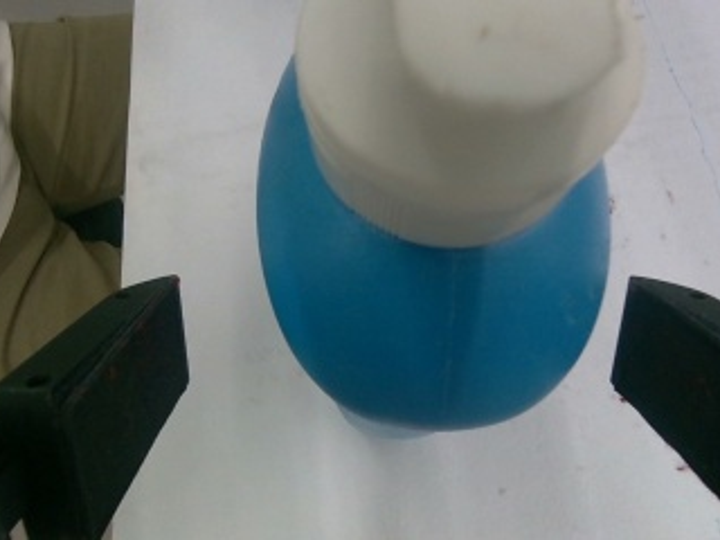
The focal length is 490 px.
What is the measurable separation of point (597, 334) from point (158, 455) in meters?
0.205

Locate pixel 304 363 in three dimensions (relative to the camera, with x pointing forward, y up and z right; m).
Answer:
(0.067, -0.013, -0.008)

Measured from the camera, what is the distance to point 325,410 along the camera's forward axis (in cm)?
21.8

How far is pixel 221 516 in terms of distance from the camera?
20.6 centimetres

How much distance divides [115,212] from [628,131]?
0.416 meters

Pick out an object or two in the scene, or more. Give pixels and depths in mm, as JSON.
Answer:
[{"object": "bottle", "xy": [433, 327], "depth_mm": 61}]

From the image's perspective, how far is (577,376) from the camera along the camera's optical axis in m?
0.220

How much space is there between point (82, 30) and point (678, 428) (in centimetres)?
47.8

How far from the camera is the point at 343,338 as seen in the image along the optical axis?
63 mm

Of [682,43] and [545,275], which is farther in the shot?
[682,43]

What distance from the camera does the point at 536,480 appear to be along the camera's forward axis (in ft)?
0.683

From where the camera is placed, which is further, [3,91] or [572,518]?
[3,91]

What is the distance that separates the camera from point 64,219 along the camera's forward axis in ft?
1.405

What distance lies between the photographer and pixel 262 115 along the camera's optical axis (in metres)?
0.265

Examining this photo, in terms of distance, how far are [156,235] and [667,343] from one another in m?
0.227

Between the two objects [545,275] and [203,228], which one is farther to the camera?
[203,228]

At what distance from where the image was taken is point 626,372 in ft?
0.309

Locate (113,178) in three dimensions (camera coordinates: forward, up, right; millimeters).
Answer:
(417, 79, -213)
